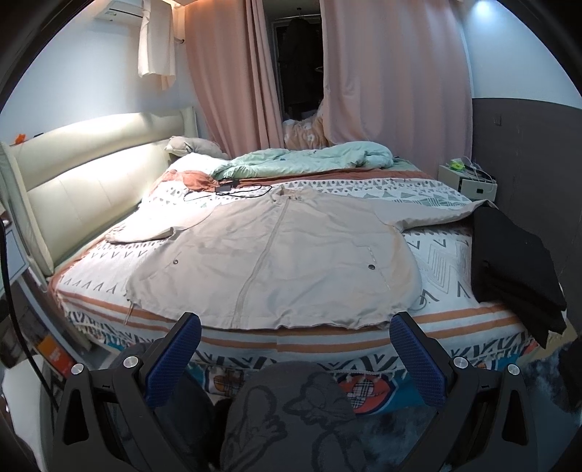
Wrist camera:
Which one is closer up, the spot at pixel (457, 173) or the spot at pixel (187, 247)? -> The spot at pixel (187, 247).
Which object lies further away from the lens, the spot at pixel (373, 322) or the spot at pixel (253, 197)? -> The spot at pixel (253, 197).
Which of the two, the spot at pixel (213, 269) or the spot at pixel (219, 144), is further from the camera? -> The spot at pixel (219, 144).
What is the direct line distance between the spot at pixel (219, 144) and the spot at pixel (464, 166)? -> 2.084 m.
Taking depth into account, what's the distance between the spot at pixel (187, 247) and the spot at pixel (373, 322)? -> 0.504 m.
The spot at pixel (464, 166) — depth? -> 1.316 m.
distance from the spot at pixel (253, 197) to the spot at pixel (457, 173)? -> 1.455 m.
